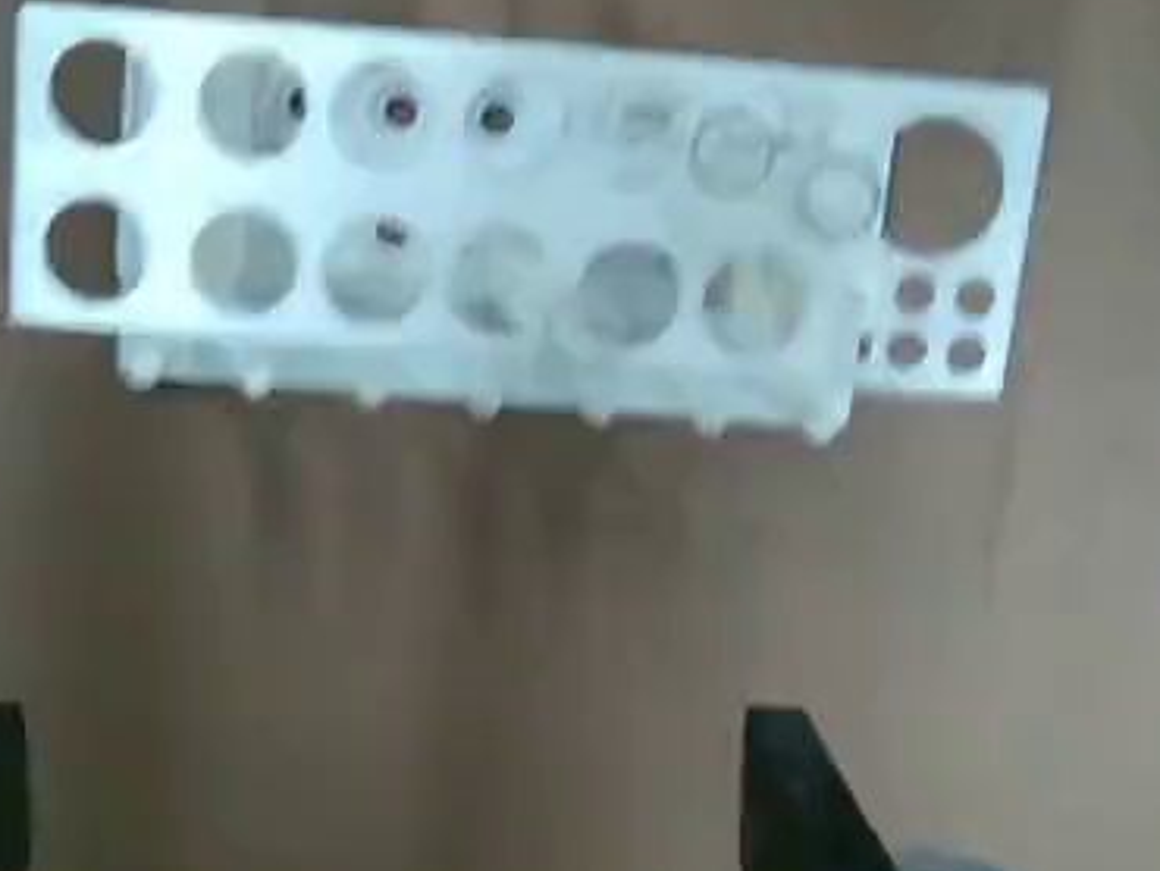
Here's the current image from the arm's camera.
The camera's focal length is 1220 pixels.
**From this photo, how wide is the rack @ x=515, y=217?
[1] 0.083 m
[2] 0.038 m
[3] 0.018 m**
1

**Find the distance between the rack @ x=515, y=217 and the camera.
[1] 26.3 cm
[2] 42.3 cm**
1

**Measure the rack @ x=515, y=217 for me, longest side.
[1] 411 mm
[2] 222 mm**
2

